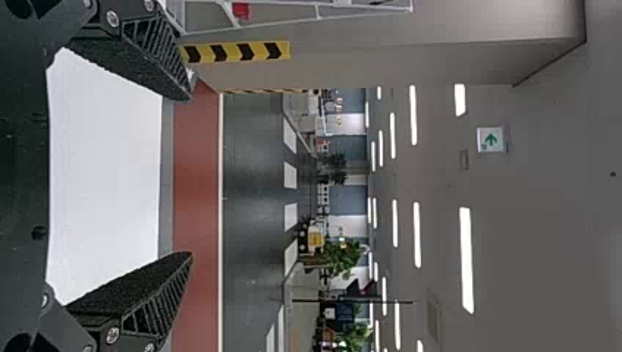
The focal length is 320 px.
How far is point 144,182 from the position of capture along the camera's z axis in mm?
511

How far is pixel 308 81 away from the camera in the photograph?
2.676m

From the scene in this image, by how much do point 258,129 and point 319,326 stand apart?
418.50 inches

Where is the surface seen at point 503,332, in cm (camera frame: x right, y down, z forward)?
(181.3, 151.9, 304.1)

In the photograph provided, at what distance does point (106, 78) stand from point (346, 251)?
30.198ft

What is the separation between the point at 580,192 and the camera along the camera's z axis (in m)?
2.067

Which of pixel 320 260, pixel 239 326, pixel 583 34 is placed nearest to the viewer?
pixel 583 34

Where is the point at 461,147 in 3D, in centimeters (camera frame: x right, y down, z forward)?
(184.6, -34.7, 402.6)

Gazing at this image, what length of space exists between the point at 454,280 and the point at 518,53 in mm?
3200

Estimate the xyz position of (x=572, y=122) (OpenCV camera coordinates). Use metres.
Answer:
(1.724, -0.351, 2.116)

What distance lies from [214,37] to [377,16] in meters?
1.106

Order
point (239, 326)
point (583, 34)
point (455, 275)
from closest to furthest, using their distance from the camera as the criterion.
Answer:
point (583, 34)
point (239, 326)
point (455, 275)

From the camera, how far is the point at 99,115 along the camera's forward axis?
1.383 ft

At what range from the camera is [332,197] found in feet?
43.175

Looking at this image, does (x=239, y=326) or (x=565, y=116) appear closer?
(x=565, y=116)

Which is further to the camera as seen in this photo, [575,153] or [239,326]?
[239,326]

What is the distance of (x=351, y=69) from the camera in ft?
8.057

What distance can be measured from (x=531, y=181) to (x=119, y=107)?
116.06 inches

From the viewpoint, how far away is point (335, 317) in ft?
42.995

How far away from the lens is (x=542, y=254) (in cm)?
246.1

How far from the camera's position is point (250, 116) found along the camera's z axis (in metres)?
4.275

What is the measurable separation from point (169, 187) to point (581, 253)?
9.016ft

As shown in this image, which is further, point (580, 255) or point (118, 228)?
point (580, 255)
